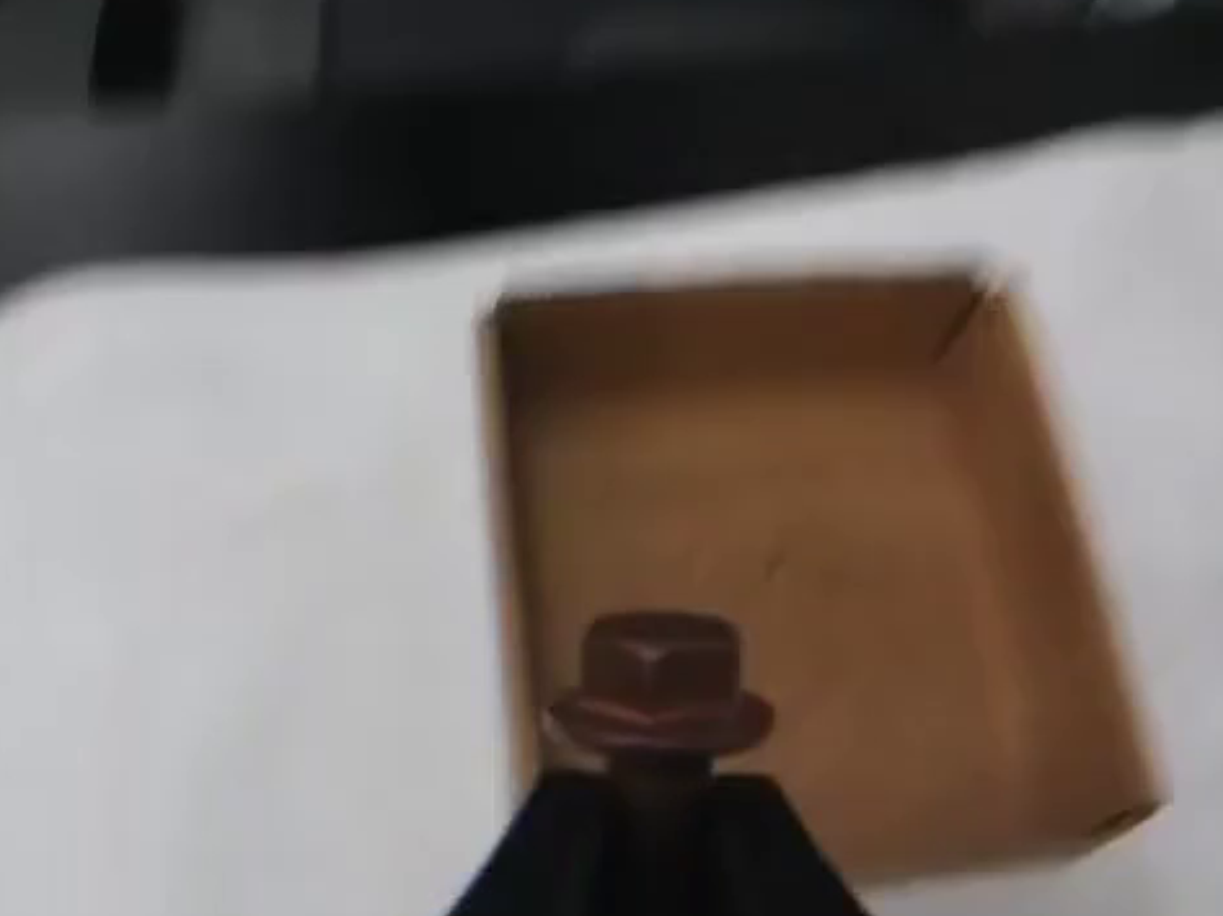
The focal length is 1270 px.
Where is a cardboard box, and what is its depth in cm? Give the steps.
Pixel: (818, 464)
Edges: (510, 604), (1089, 556)
Span in the image = √((1089 − 510)² + (604 − 556)²) = 581 px
Physical span ≈ 15.1 cm
Distance from the camera = focal length × physical span / span in the image = 1270 × 15.1 / 581 = 33.0 cm
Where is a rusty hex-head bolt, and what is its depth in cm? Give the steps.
Pixel: (655, 692)
Edges: (659, 753), (663, 613)
Span in the image = √((663 − 659)² + (753 − 613)²) = 140 px
Physical span ≈ 1.2 cm
Distance from the camera = focal length × physical span / span in the image = 1270 × 1.2 / 140 = 10.9 cm
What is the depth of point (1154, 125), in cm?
40.9
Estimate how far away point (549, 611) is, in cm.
32.0
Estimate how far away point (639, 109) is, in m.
0.390
